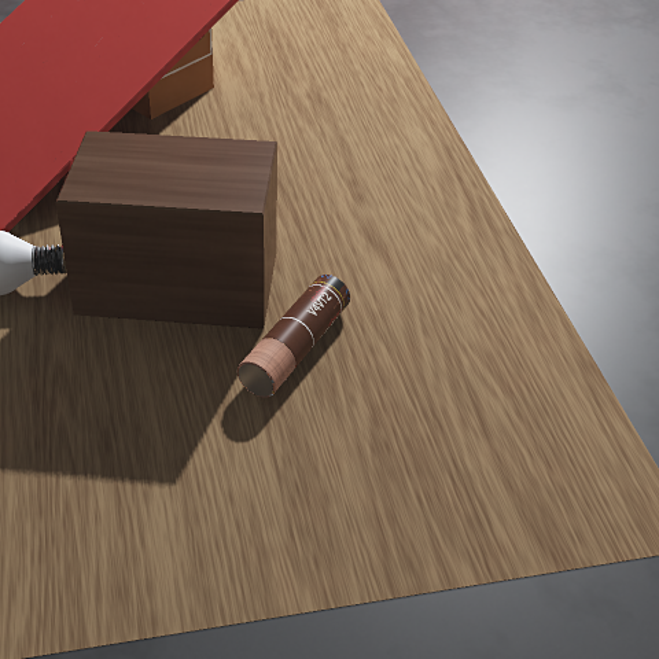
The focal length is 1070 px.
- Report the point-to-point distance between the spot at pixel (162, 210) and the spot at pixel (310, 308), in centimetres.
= 7.5
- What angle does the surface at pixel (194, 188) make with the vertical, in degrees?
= 90
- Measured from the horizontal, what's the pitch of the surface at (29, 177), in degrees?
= 22
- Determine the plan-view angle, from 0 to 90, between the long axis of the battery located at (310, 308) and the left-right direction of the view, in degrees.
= 61
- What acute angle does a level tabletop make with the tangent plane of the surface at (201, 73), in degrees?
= 90
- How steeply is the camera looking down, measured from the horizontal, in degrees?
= 43
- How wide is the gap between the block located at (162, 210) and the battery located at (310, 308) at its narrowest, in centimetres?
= 0.9
